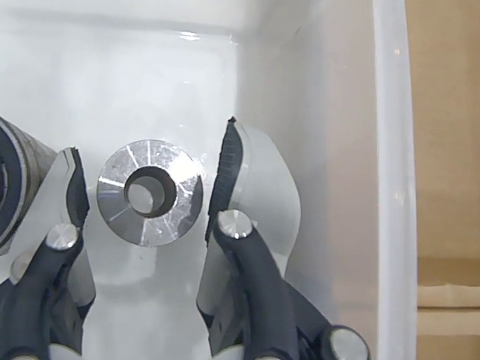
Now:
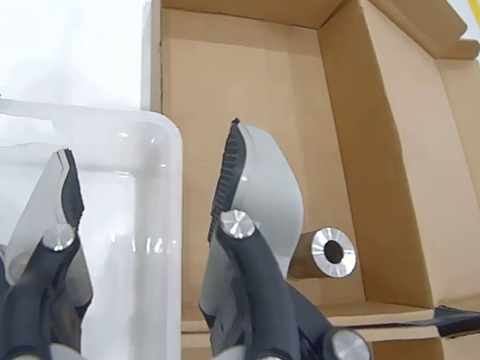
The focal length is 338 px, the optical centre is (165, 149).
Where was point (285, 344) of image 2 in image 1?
on the gripper
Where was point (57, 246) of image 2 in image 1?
on the gripper
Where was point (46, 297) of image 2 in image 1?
on the gripper
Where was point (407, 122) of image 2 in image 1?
out of view
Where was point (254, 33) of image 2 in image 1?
out of view
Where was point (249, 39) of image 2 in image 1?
out of view
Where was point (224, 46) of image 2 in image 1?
out of view
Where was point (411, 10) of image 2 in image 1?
out of view
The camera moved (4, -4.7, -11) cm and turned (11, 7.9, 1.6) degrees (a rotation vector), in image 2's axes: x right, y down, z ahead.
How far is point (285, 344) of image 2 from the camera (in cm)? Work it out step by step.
In image 1: it moves with the camera, so can't triangulate
Depth by eye: about 6.3 cm
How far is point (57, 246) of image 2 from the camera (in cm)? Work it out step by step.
In image 1: it moves with the camera, so can't triangulate
Depth by eye: about 8.6 cm
